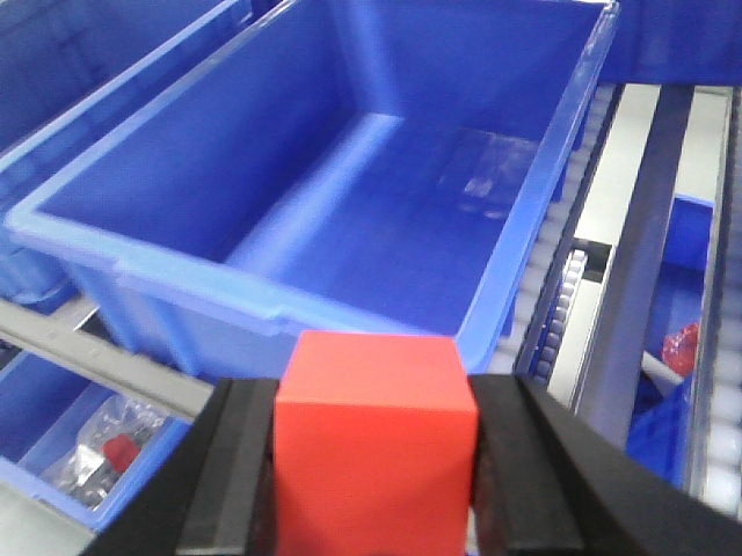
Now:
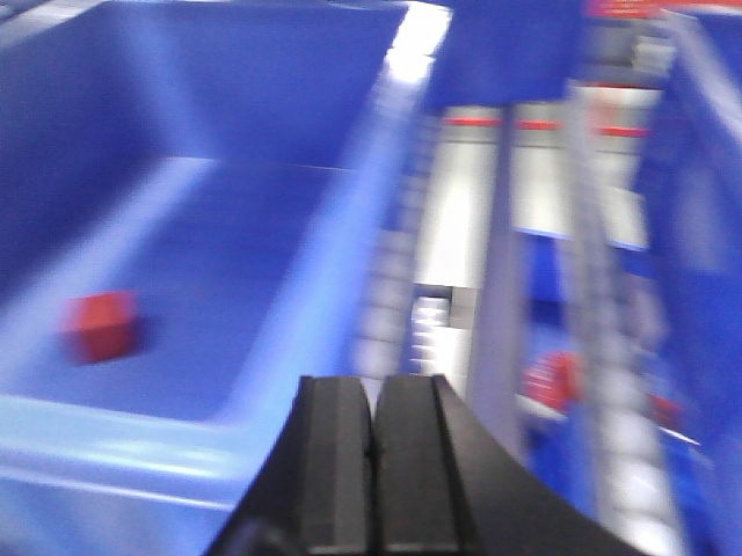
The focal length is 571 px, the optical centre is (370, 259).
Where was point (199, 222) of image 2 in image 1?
[387, 175]
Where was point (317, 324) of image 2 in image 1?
[498, 293]
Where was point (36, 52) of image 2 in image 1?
[280, 30]
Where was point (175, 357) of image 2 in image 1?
[369, 283]
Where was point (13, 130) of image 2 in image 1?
[261, 94]
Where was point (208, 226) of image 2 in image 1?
[393, 179]
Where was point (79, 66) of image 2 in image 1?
[306, 37]
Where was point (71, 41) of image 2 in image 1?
[303, 16]
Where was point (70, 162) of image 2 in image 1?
[293, 117]
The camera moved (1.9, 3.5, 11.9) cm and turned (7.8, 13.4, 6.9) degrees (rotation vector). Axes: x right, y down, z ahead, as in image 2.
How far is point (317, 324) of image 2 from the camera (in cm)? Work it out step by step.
Match in image 1: (498, 293)
Lens distortion: small
Corrected for the turn = (498, 293) rotated by (-7.8, -13.4, -6.9) degrees = (371, 363)
Disparity in x = 371 - 317 = 54 px
Pixels from centre = 371 - 370 = 1 px
Depth = (focal length * move right - pixels from centre * move ahead) / disparity = (571 * 1.9 - 1 * 11.9) / 54 = (1084.9 - 11.9) / 54 = 1073 / 54 = 19.9 cm
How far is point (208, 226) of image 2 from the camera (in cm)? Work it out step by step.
Match in image 1: (393, 179)
Lens distortion: small
Corrected for the turn = (393, 179) rotated by (-7.8, -13.4, -6.9) degrees = (253, 263)
Disparity in x = 253 - 208 = 45 px
Pixels from centre = 253 - 370 = -117 px
Depth = (focal length * move right - pixels from centre * move ahead) / disparity = (571 * 1.9 - (-117) * 11.9) / 45 = (1084.9 - (-1392.3)) / 45 = 2477.2 / 45 = 55.0 cm
